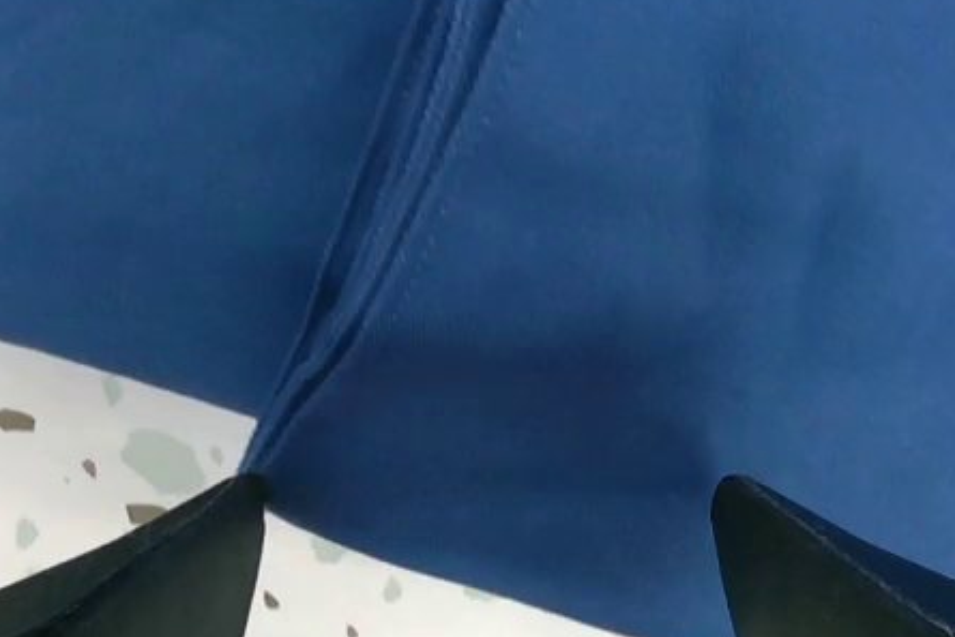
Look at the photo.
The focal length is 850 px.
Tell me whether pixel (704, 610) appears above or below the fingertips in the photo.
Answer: below
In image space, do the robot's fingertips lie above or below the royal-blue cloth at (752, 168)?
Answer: below
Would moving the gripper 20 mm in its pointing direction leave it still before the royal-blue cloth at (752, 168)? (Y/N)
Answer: Y
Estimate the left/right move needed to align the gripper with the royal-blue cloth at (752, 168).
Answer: right: 1.6 in
